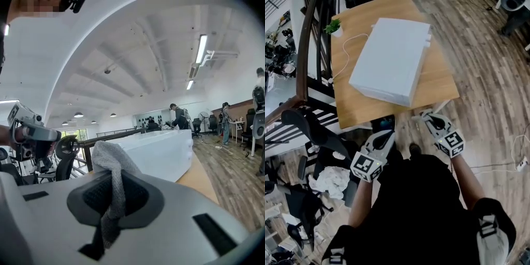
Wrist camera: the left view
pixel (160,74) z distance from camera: 327.8 centimetres
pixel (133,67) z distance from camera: 287.4 centimetres
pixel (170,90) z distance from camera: 534.4 centimetres
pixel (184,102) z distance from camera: 493.2 centimetres
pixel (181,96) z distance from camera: 496.4 centimetres
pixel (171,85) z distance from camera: 455.5 centimetres
